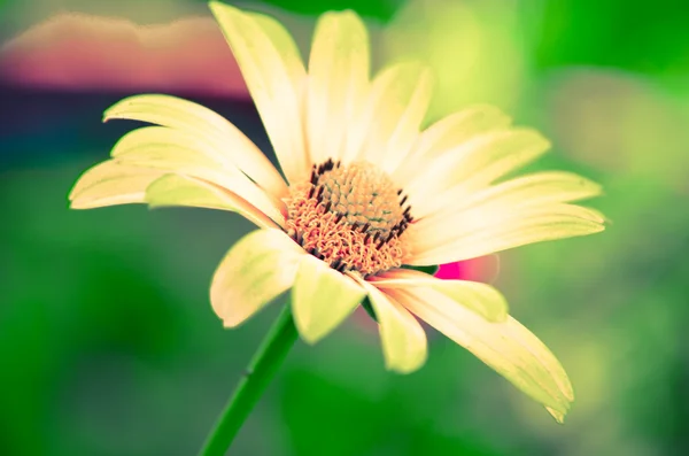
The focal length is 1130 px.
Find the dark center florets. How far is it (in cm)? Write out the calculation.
Location: (349, 217)
Opposite edges: (291, 187), (403, 245)
Size in the image = √((403 - 291)² + (245 - 187)²) = 126 px
Physical size ≈ 1.7 cm
Depth = focal length · physical size / size in the image = 1130 · 1.7 / 126 = 15.2 cm
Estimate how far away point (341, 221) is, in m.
0.15
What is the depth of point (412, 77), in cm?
16.3
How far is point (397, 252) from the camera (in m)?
0.15
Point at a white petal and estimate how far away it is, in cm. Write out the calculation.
Location: (497, 232)
Opposite edges: (410, 244), (601, 216)
Size in the image = √((601 - 410)² + (244 - 216)²) = 193 px
Physical size ≈ 2.5 cm
Depth = focal length · physical size / size in the image = 1130 · 2.5 / 193 = 14.6 cm
